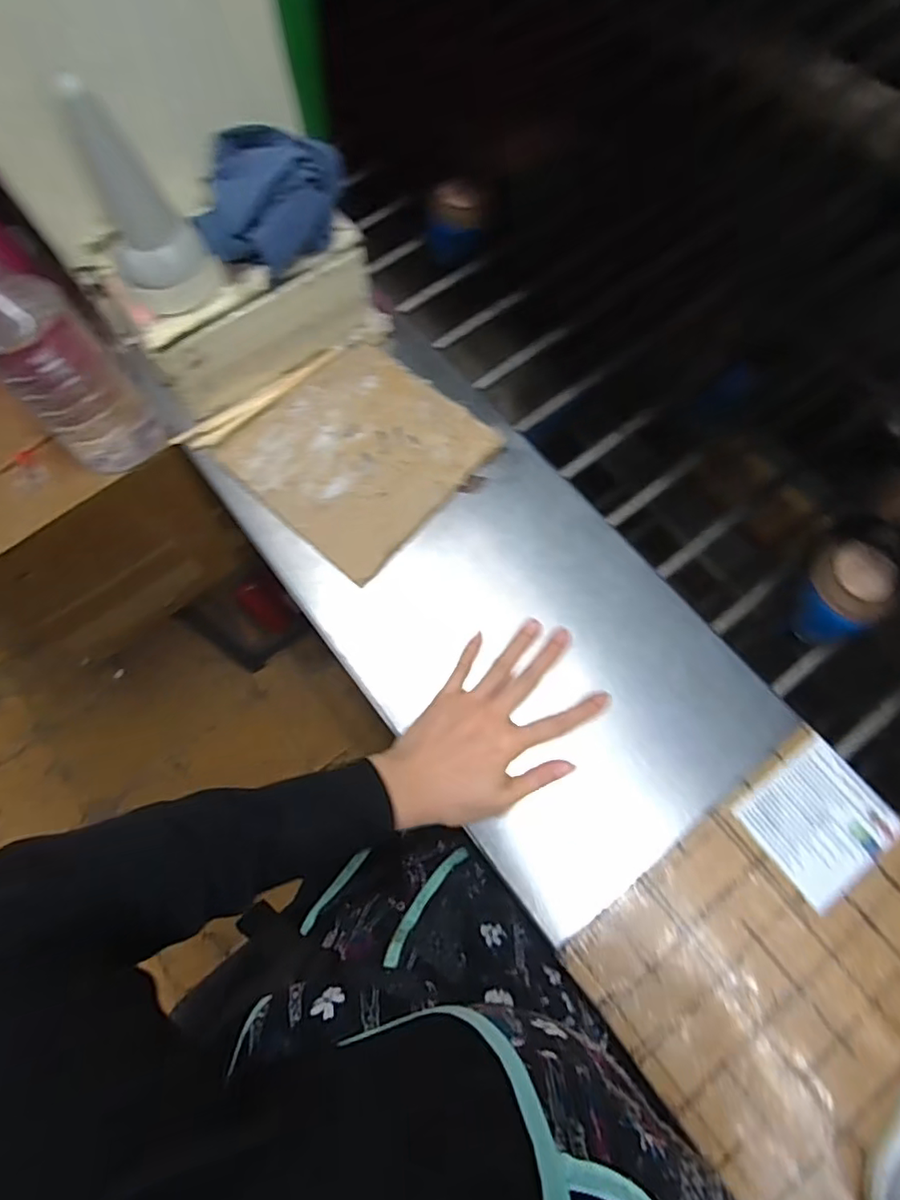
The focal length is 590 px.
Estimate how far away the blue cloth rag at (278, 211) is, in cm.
45.8
